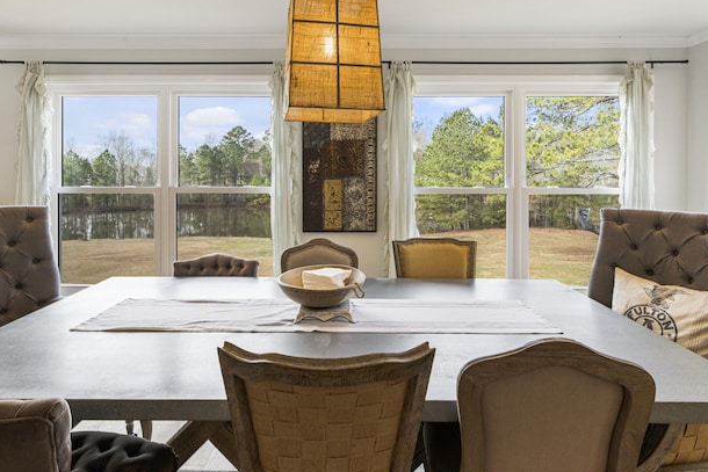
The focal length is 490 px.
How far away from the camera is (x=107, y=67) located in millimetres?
3853

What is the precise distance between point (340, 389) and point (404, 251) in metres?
1.92

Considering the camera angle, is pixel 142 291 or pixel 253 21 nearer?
pixel 142 291

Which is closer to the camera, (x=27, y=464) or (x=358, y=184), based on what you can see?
(x=27, y=464)

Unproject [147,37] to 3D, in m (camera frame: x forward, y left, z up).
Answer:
(3.78, 1.58, 1.53)

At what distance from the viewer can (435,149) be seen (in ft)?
13.1

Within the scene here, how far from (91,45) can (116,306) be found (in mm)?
2790

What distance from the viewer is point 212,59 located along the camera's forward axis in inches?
151

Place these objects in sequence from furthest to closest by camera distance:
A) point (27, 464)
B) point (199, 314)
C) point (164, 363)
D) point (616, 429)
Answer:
point (199, 314) > point (164, 363) > point (616, 429) > point (27, 464)

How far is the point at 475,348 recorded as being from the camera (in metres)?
1.48

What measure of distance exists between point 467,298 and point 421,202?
1956mm

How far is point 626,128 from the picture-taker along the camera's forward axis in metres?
3.78

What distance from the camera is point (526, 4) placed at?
3.18m

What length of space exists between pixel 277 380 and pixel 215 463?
5.49ft

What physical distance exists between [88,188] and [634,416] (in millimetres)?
4110

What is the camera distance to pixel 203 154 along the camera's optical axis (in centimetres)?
400

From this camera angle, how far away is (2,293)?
2311mm

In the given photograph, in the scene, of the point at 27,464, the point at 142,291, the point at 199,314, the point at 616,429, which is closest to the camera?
the point at 27,464

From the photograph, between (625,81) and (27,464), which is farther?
(625,81)

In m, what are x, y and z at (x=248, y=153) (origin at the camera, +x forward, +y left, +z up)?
(4.00, 0.85, 0.67)

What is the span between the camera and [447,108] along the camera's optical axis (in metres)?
3.99

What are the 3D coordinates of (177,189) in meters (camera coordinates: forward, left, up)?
(3.97, 1.43, 0.37)

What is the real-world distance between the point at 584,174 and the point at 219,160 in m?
2.94
